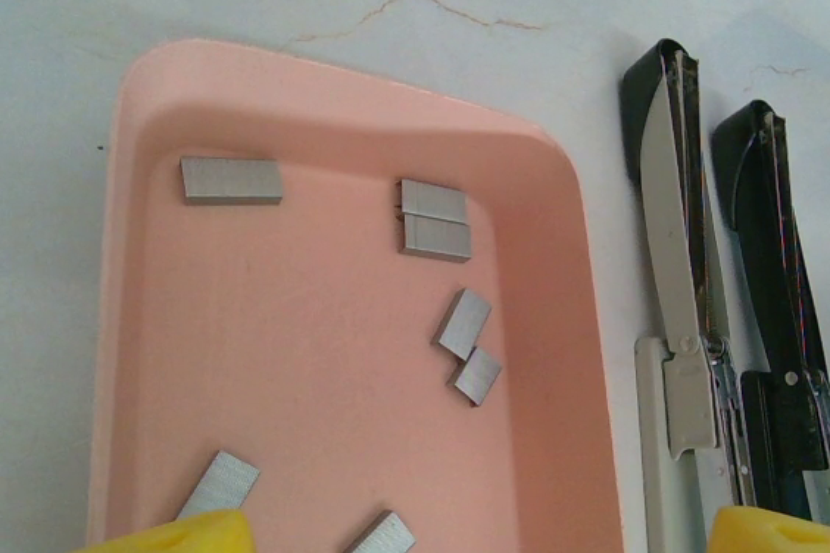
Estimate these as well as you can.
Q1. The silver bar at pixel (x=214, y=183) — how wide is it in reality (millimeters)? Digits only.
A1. 13

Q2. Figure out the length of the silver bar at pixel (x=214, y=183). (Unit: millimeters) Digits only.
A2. 27

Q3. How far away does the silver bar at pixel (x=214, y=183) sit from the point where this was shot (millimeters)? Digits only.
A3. 165

